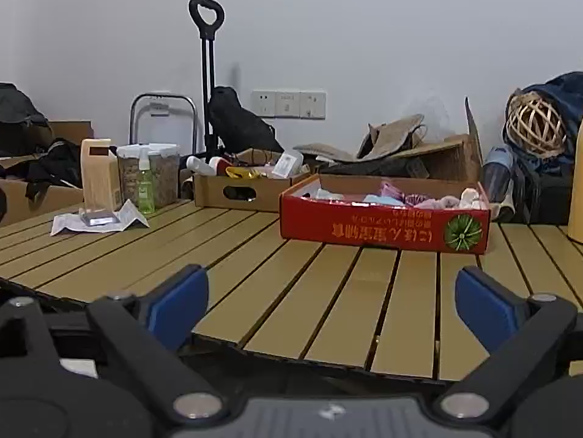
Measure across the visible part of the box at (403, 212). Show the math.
Real size ≈ 32.2 cm
Edges: (280, 205), (489, 218)
Size in pixels = √((489 - 280)² + (218 - 205)²) = 209 px
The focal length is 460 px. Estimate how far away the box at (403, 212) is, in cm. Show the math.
Distance from the camera = focal length · real size / size in pixels = 460 · 32.2 / 209 = 70.9 cm
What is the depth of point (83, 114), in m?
1.678
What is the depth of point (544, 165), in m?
1.150
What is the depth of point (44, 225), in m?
0.722
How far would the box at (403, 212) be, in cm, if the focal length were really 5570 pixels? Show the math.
Distance from the camera = focal length · real size / size in pixels = 5570 · 32.2 / 209 = 858.2 cm
